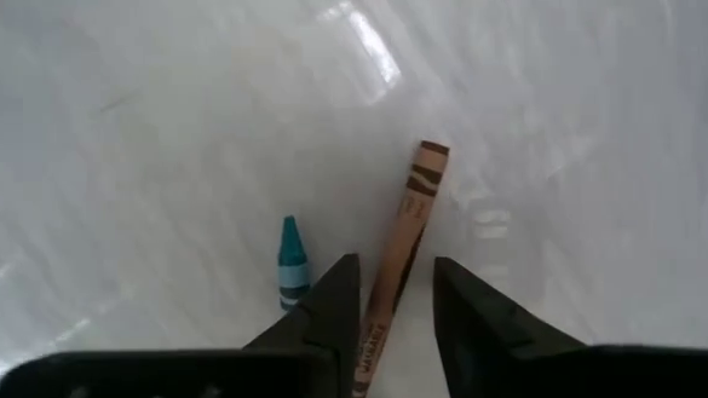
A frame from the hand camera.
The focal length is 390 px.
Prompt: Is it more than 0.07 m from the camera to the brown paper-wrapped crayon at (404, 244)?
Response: Yes

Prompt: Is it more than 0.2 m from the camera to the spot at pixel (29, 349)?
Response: No

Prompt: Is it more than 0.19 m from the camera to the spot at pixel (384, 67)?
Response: No

